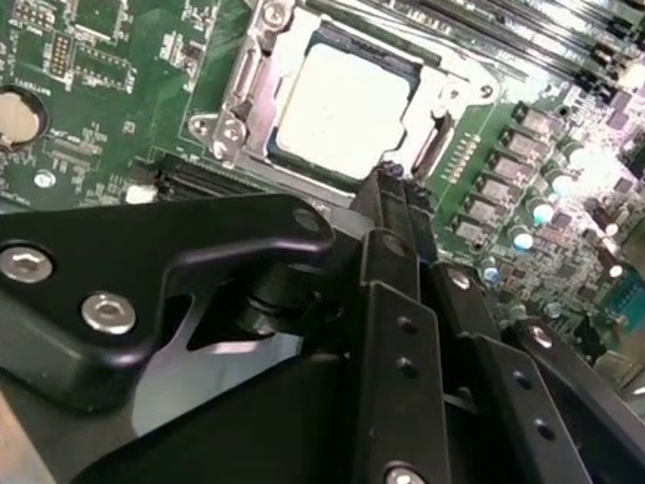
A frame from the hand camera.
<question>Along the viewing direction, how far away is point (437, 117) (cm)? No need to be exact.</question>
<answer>Point (437, 117) sits about 22 centimeters away.</answer>
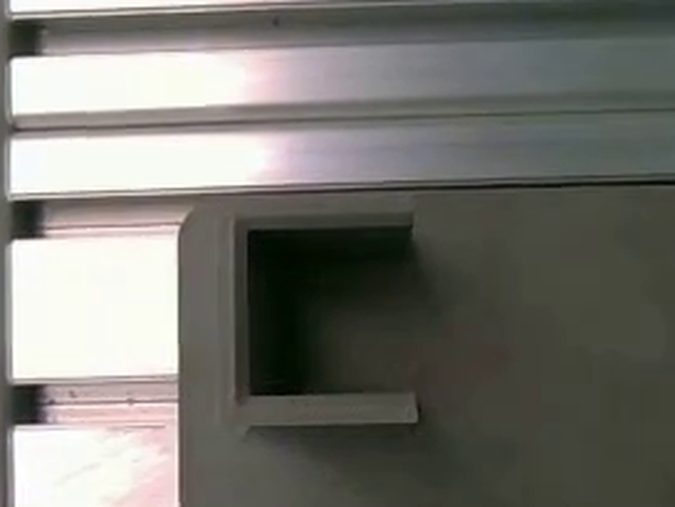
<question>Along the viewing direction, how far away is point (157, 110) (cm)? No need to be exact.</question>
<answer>Point (157, 110) sits about 22 centimeters away.</answer>
